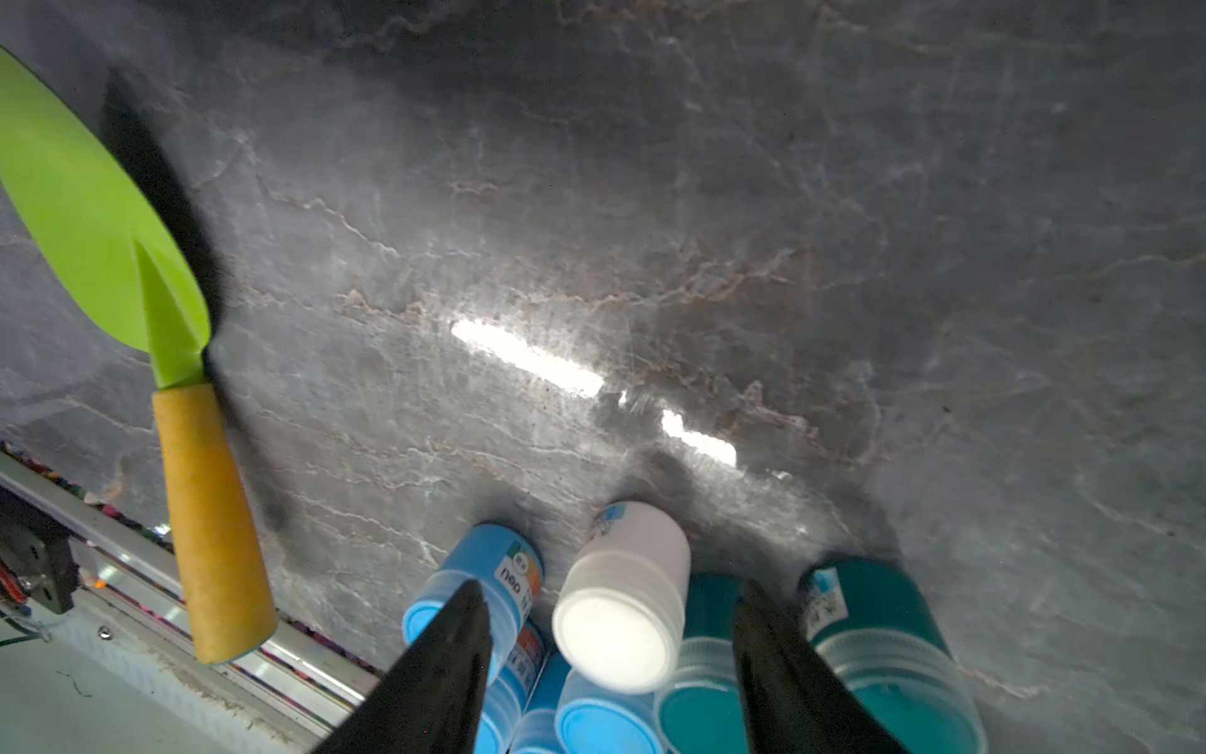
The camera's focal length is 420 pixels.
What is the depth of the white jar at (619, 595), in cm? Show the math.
Actual span: about 3.1 cm
Edges: (564, 583), (684, 609)
Span in pixels = sqrt((684 - 564)^2 + (609 - 583)^2) = 123 px
Depth = focal length * actual span / span in pixels = 420 * 3.1 / 123 = 10.6 cm
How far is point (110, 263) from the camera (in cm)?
15.2
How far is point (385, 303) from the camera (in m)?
0.134
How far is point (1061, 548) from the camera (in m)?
0.102
